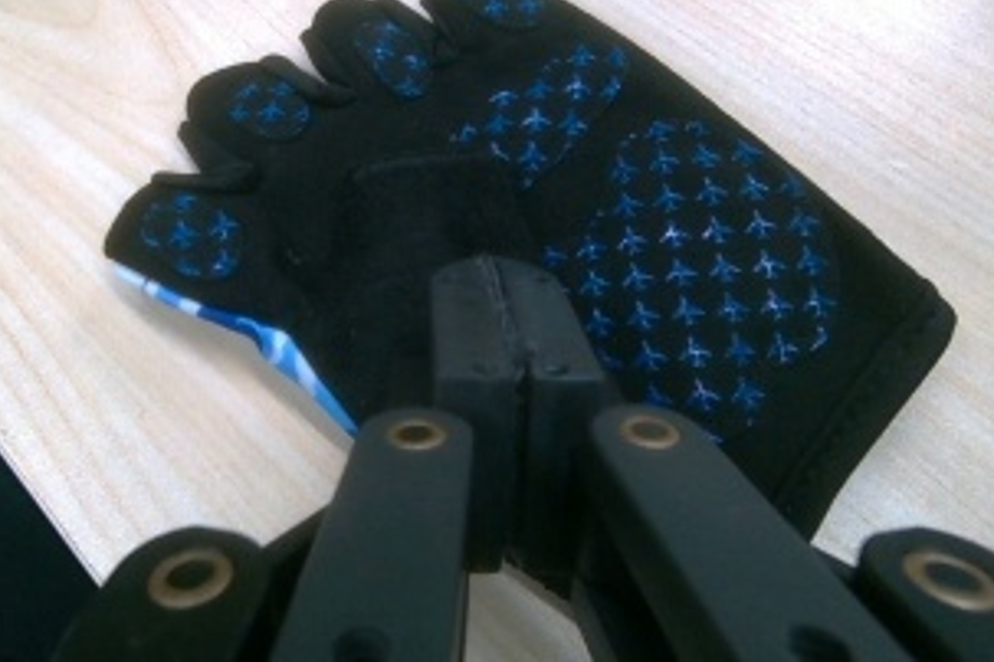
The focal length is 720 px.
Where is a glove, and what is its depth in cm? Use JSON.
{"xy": [493, 132], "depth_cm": 13.0}
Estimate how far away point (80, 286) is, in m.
0.125
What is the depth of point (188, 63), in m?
0.145
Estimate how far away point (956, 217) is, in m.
0.124
